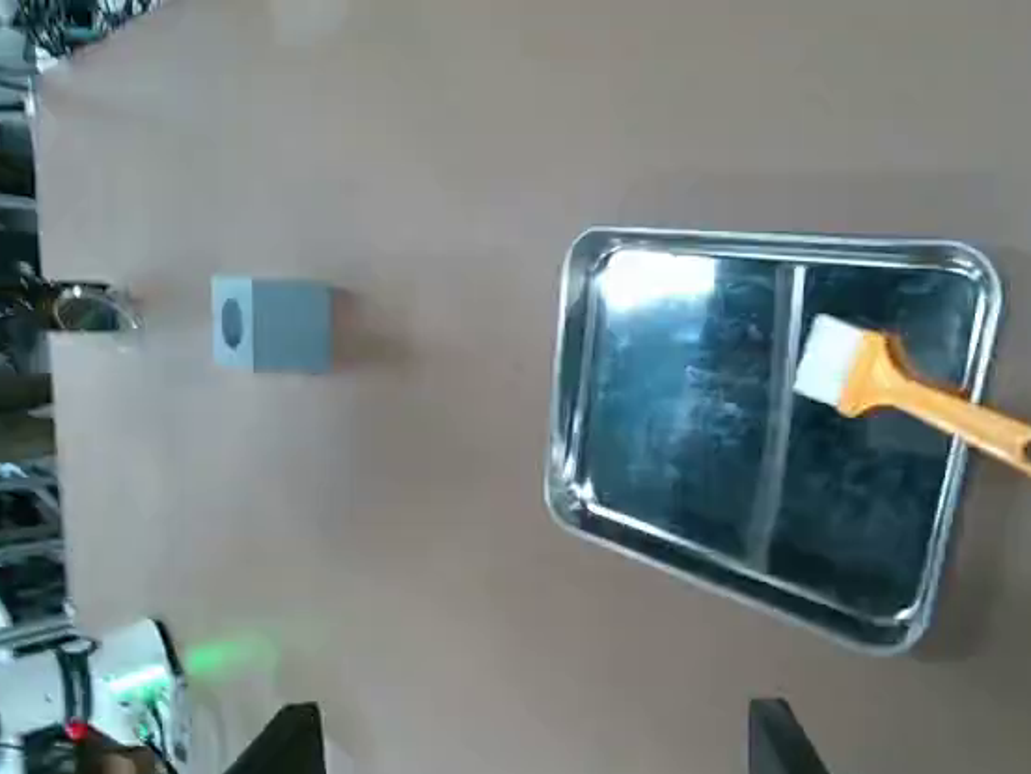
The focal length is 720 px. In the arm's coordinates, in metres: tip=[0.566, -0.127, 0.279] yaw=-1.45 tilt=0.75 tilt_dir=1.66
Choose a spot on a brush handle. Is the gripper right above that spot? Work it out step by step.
Brush handle: pixel (1000, 437)
Going straight down, the gripper lands at: (940, 520)
Gap right in the picture ≈ 0.031 m
Gap up in the picture ≈ 0.045 m
Picture right, in the arm's axes = (cos(yaw), sin(yaw)) = (cos(-1.45), sin(-1.45)) = (0.121, -0.993)
Picture up, in the arm's axes = (-sin(yaw), cos(yaw)) = (0.993, 0.121)
Move = gap right · picture right + gap up · picture up = 0.031 · (0.121, -0.993) + 0.045 · (0.993, 0.121) = (0.048, -0.025) m
New position = tip + move = (0.566, -0.127) + (0.048, -0.025) = (0.614, -0.152) m
Length of the move = √(0.048² + (-0.025)²) = 0.054 m
Lined up (within 0.02 m)? 0.054 ≥ 0.02, so no
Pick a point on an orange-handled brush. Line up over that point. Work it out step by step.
Orange-handled brush: pixel (854, 372)
Going straight down, the gripper lands at: (940, 520)
Gap right in the picture ≈ -0.043 m
Gap up in the picture ≈ 0.074 m
Picture right, in the arm's axes = (cos(yaw), sin(yaw)) = (cos(-1.45), sin(-1.45)) = (0.121, -0.993)
Picture up, in the arm's axes = (-sin(yaw), cos(yaw)) = (0.993, 0.121)
Move = gap right · picture right + gap up · picture up = -0.043 · (0.121, -0.993) + 0.074 · (0.993, 0.121) = (0.068, 0.052) m
New position = tip + move = (0.566, -0.127) + (0.068, 0.052) = (0.634, -0.075) m
Length of the move = √(0.068² + 0.052²) = 0.086 m
Already lined up (within 0.02 m)? 0.086 ≥ 0.02, so no
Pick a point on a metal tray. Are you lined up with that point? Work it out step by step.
Metal tray: pixel (688, 461)
Going straight down, the gripper lands at: (940, 520)
Gap right in the picture ≈ -0.151 m
Gap up in the picture ≈ 0.018 m
Picture right, in the arm's axes = (cos(yaw), sin(yaw)) = (cos(-1.45), sin(-1.45)) = (0.121, -0.993)
Picture up, in the arm's axes = (-sin(yaw), cos(yaw)) = (0.993, 0.121)
Move = gap right · picture right + gap up · picture up = -0.151 · (0.121, -0.993) + 0.018 · (0.993, 0.121) = (0.000, 0.152) m
New position = tip + move = (0.566, -0.127) + (0.000, 0.152) = (0.566, 0.025) m
Length of the move = √(0.000² + 0.152²) = 0.152 m
Lined up (within 0.02 m)? 0.152 ≥ 0.02, so no
